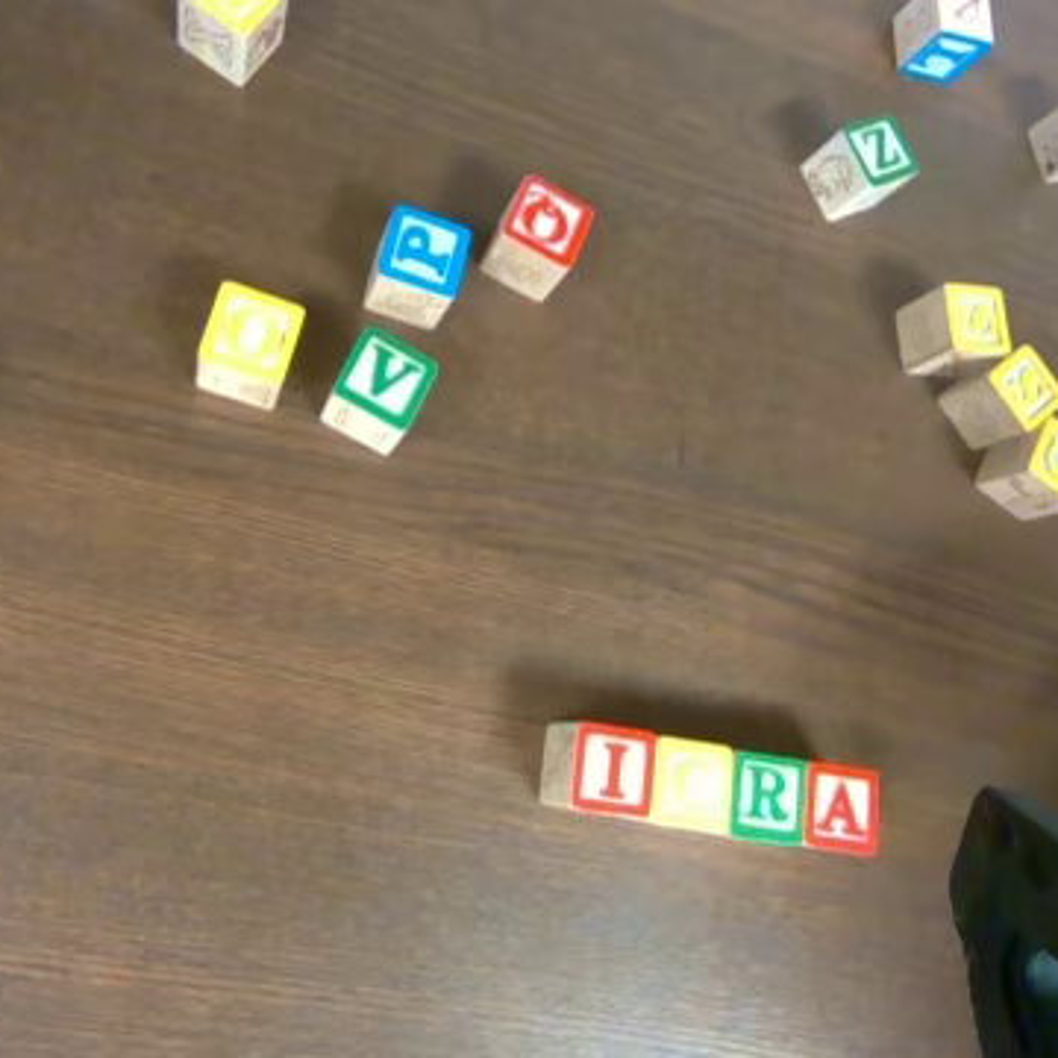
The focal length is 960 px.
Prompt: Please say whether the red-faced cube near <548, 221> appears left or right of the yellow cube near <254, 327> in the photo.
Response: Right

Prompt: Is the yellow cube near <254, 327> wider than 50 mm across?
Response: No

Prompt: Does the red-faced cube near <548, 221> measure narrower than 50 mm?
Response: Yes

